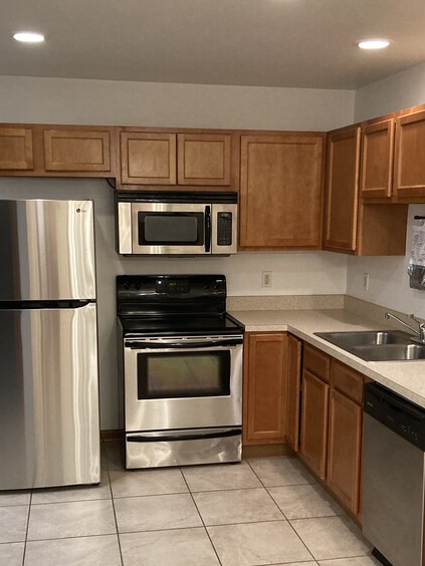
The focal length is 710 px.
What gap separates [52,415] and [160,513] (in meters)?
0.84

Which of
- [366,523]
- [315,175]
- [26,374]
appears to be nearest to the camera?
[366,523]

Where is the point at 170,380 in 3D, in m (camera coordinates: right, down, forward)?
(-0.26, 0.60, 4.28)

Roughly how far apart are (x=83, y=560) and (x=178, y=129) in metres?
2.58

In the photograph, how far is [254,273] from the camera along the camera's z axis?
16.4ft

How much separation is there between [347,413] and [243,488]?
3.03ft

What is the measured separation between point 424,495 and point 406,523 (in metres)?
0.22

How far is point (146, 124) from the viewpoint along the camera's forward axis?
473 cm

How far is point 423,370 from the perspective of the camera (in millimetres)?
3105

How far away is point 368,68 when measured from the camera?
4.21 m

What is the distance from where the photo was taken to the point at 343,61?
4.03 meters

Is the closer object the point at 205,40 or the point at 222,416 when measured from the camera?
the point at 205,40

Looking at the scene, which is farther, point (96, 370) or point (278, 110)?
point (278, 110)

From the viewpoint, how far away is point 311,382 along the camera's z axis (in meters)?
4.06

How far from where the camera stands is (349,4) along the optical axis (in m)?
2.93

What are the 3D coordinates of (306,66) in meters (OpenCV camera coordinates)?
(0.54, -1.23, 4.16)

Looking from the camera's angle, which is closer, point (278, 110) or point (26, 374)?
point (26, 374)

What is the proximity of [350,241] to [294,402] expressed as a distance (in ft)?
3.43

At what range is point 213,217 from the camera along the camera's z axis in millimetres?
4468

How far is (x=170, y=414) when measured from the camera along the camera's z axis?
429 centimetres

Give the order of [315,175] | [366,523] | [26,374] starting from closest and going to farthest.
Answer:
[366,523] → [26,374] → [315,175]

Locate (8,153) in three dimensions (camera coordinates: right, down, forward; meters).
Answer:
(-1.21, -0.77, 4.30)

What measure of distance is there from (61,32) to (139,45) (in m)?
0.42
